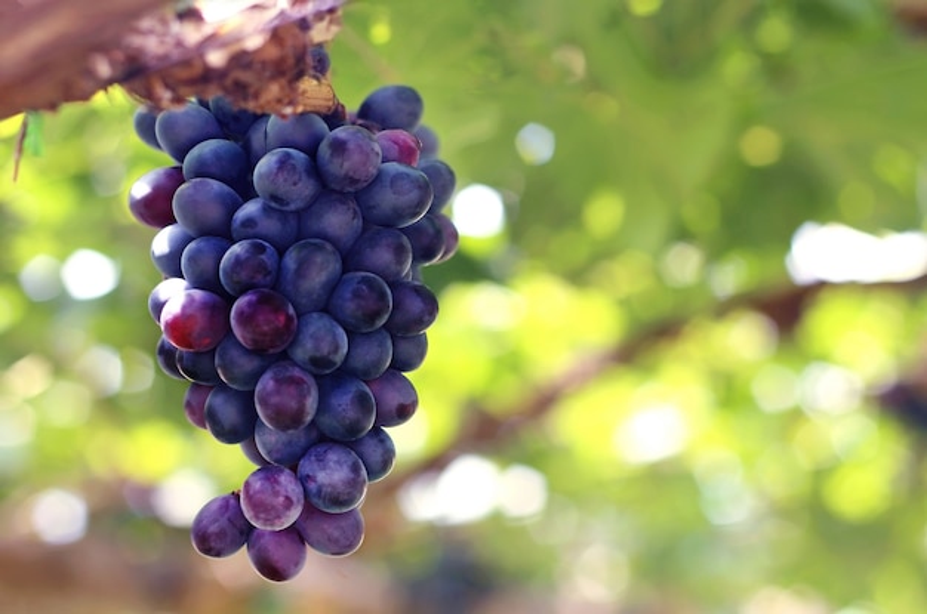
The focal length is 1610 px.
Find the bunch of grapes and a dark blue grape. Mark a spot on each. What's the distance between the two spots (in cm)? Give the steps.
Bunch of grapes: pixel (293, 304), depth ≈ 56.5 cm
Dark blue grape: pixel (396, 196), depth ≈ 57.2 cm
Difference across the image ≈ 5.2 cm
Depth difference = 57.2 − 56.5 = 0.7 cm
Distance = √(difference across the image² + depth difference²) = √(5.2² + 0.7²) = 5.2 cm
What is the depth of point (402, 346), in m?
0.593
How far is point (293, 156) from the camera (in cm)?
56.1
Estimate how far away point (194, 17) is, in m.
0.548
